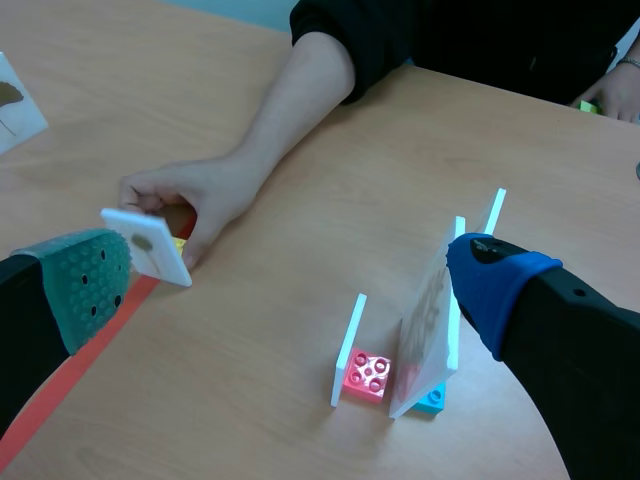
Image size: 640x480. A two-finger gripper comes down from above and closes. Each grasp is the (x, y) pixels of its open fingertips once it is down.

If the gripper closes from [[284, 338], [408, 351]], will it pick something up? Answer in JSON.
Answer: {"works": false, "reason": "blocked"}

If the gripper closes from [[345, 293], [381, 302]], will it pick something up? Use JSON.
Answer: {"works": false, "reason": "blocked"}

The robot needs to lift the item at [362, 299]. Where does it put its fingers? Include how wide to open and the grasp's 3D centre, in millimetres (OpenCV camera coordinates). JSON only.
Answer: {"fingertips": [[329, 340], [367, 352]], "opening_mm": 28, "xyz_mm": [16, 76, 275]}

